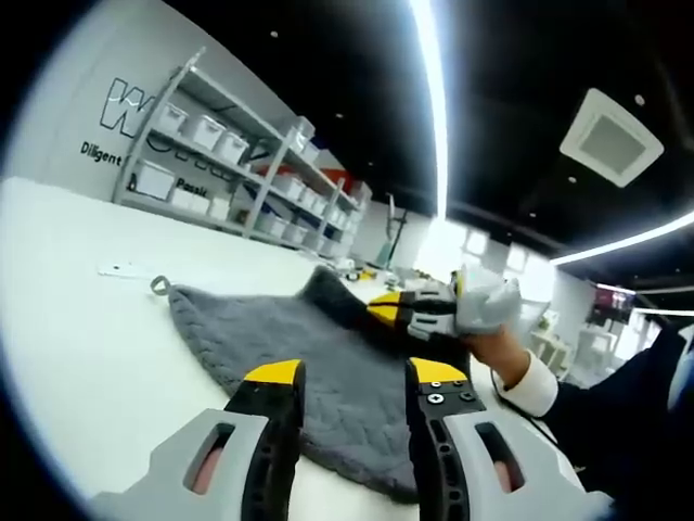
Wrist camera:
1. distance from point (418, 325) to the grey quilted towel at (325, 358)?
12.0 cm
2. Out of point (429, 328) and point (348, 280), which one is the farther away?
Point (348, 280)
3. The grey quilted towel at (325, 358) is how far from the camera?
23.7 cm
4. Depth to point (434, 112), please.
192.0 cm
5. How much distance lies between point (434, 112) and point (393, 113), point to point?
91.6 cm
